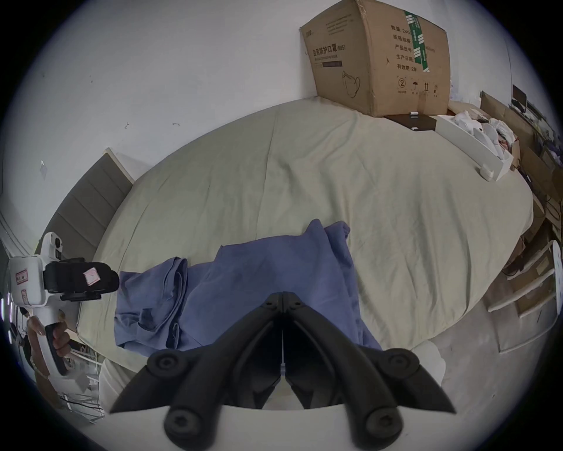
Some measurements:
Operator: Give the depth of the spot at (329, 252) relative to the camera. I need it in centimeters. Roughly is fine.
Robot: approx. 20 centimeters
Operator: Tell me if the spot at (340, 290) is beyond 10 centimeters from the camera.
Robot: yes
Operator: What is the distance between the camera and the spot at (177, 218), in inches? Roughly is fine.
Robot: approx. 15 inches
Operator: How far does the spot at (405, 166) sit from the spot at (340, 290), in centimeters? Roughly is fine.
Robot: approx. 30 centimeters
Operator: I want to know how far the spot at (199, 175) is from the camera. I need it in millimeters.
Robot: approx. 485 millimeters
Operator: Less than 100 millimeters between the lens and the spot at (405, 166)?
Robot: no
